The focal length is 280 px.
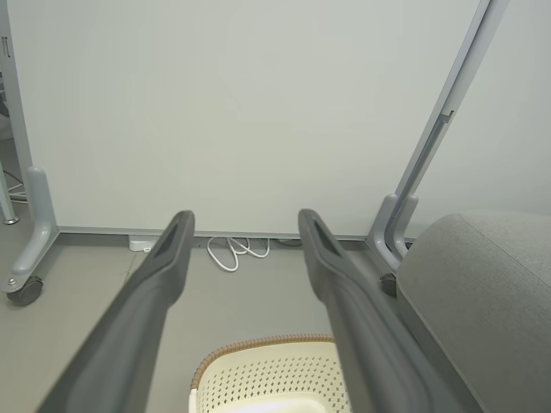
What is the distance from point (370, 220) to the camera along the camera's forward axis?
927mm

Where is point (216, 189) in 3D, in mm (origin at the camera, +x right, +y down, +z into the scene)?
(-157, -47, 737)

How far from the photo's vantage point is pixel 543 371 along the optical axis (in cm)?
40.0

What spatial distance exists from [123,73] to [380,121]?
2.038 feet

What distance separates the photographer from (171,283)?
0.08m

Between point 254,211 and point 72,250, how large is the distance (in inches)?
20.26

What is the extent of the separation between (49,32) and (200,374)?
0.66 meters

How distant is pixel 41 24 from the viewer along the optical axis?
46.8 centimetres

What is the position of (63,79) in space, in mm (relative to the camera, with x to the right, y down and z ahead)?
(-430, -259, 524)

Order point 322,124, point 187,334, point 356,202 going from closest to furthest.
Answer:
point 187,334 < point 322,124 < point 356,202

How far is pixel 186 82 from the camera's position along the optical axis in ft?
1.91

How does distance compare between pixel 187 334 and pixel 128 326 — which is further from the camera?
pixel 187 334

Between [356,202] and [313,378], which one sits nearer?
[313,378]

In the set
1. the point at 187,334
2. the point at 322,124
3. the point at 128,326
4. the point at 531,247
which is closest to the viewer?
the point at 128,326

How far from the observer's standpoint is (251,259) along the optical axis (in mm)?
860

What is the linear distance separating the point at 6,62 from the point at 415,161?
1010 millimetres

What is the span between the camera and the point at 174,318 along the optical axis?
63.4cm

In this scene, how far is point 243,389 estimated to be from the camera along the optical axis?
0.49 meters

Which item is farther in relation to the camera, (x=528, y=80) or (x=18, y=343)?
(x=528, y=80)

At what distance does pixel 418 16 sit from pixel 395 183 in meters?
0.43

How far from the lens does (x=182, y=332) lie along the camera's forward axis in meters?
0.61

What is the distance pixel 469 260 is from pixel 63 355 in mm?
794

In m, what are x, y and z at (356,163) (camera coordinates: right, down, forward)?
(0.226, -0.121, 0.794)
